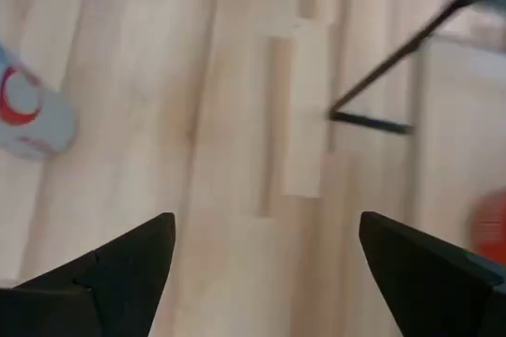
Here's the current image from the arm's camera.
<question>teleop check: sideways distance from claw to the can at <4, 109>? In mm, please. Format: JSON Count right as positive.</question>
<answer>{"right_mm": -164}</answer>
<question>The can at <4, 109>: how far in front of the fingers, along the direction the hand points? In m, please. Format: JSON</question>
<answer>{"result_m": 0.099}</answer>
